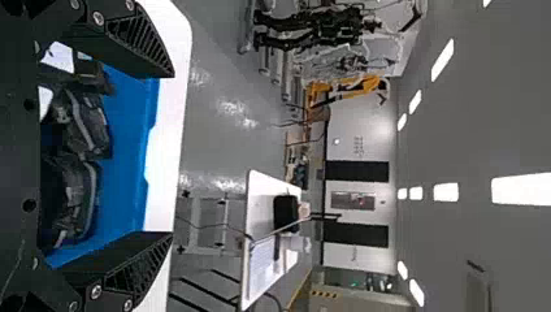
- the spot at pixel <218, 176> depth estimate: 2.53 m
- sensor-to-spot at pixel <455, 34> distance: 4.54 m
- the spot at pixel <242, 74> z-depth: 2.96 m
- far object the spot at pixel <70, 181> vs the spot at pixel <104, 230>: the spot at pixel <104, 230>
